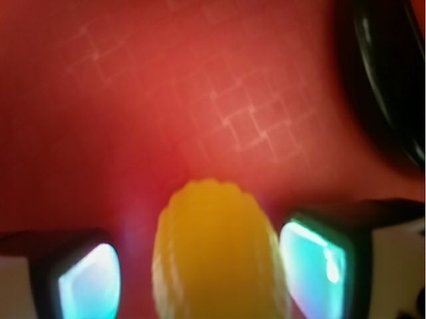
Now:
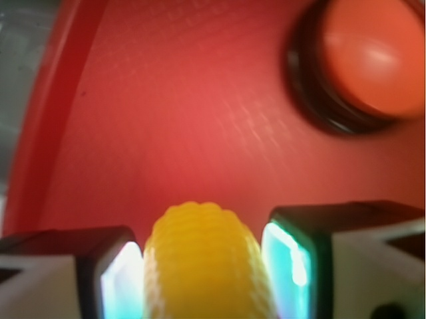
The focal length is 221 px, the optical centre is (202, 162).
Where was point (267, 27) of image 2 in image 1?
out of view
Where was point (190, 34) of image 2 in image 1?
out of view
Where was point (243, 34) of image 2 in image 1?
out of view
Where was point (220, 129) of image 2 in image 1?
[214, 173]
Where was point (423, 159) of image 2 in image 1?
out of view
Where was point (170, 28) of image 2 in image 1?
out of view
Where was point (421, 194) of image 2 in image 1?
out of view
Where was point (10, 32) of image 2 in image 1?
out of view
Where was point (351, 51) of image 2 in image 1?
out of view
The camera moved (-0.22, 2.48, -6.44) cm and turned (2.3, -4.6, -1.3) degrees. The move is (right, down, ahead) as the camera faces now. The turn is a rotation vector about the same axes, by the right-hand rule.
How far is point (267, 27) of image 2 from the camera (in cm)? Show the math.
In image 1: out of view, so can't triangulate
Depth by eye ≈ 11.9 cm
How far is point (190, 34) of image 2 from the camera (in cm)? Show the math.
In image 1: out of view, so can't triangulate
Depth by eye ≈ 12.0 cm
